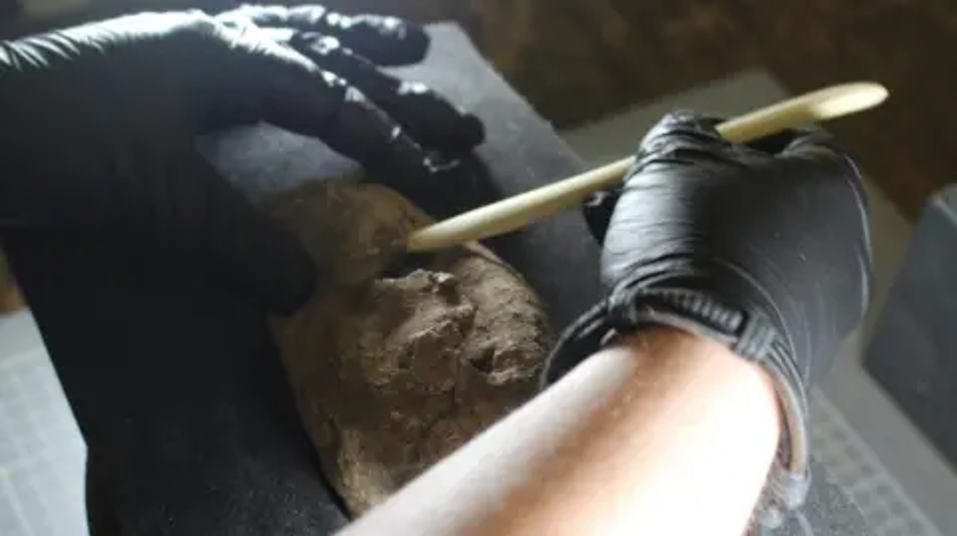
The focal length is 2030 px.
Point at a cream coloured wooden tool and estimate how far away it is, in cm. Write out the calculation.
Location: (615, 170)
Edge pixels: (407, 246), (882, 86)
Apparent size = √((882 - 407)² + (246 - 86)²) = 501 px
Physical size ≈ 18.9 cm
Depth = focal length × physical size / apparent size = 2030 × 18.9 / 501 = 76.6 cm
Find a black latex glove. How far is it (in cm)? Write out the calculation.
Location: (734, 258)
Edge pixels: (642, 142), (822, 369)
Apparent size = √((822 - 642)² + (369 - 142)²) = 290 px
Physical size ≈ 9.8 cm
Depth = focal length × physical size / apparent size = 2030 × 9.8 / 290 = 68.6 cm
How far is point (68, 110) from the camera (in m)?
0.784
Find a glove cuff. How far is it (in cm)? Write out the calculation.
Location: (726, 333)
Edge pixels: (611, 295), (808, 443)
Apparent size = √((808 - 611)² + (443 - 295)²) = 246 px
Physical size ≈ 7.8 cm
Depth = focal length × physical size / apparent size = 2030 × 7.8 / 246 = 64.4 cm
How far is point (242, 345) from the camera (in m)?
0.788
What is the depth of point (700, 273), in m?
0.654
